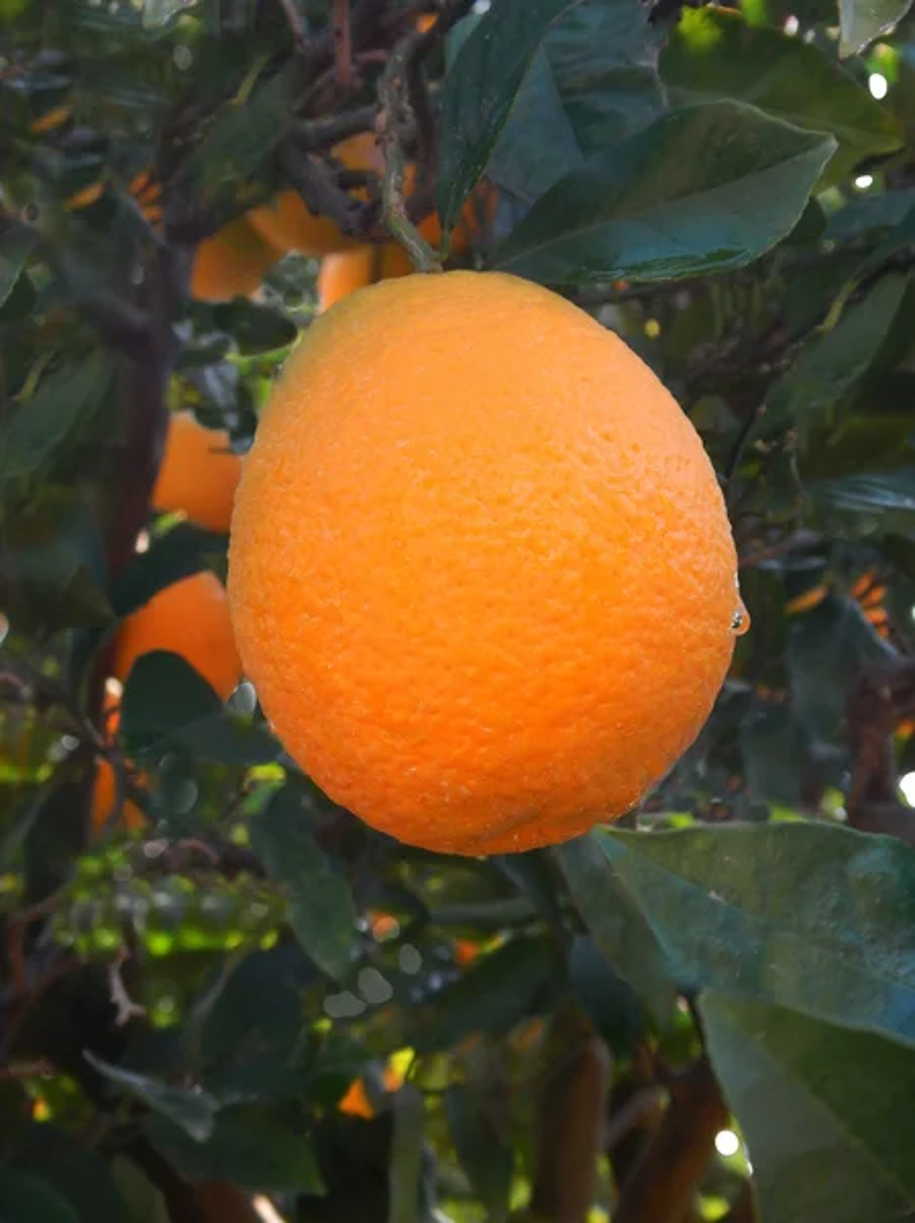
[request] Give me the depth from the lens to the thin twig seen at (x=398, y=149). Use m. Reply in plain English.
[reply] I'd estimate 0.317 m.
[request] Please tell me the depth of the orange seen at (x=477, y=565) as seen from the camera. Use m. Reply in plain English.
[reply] Roughly 0.293 m from the viewpoint.
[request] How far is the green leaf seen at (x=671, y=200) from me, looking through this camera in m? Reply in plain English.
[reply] Roughly 0.321 m.
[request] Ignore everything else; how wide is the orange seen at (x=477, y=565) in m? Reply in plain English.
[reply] roughly 0.074 m
